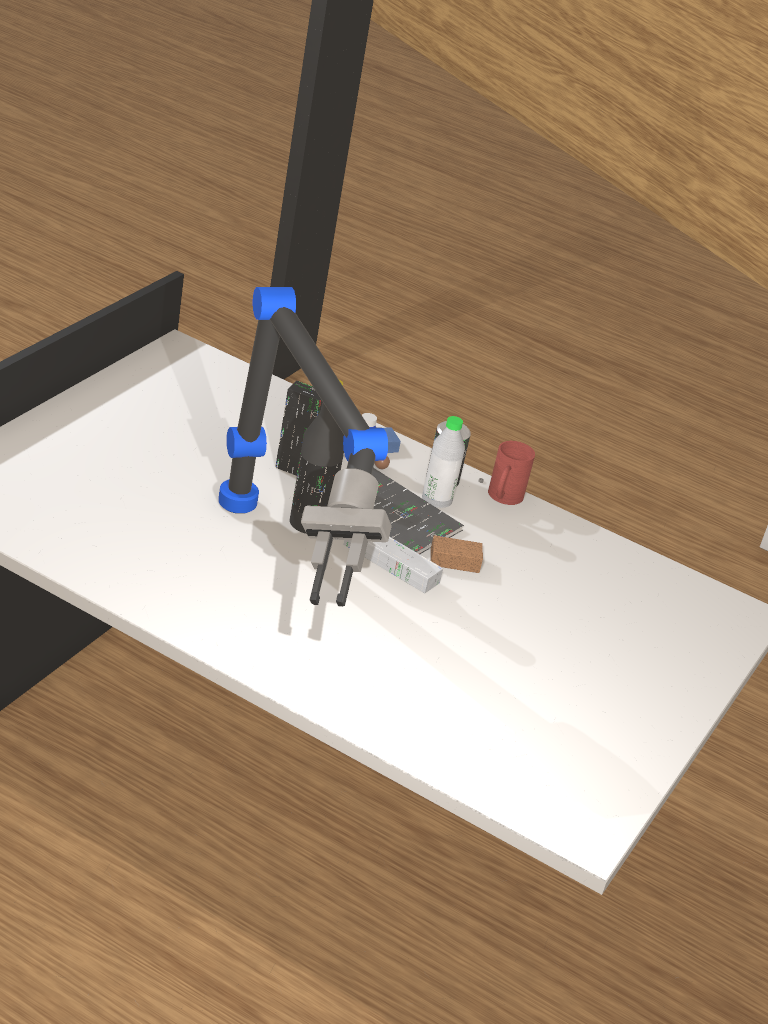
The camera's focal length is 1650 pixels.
What length does the box @ (456, 554) have (metres)? ~0.09 metres
How far away from the viewer does the box @ (456, 554) sit (metres)? ~2.98 metres
Planning a pinch grasp on the box @ (456, 554): how wide is it (metres)? ~0.06 metres
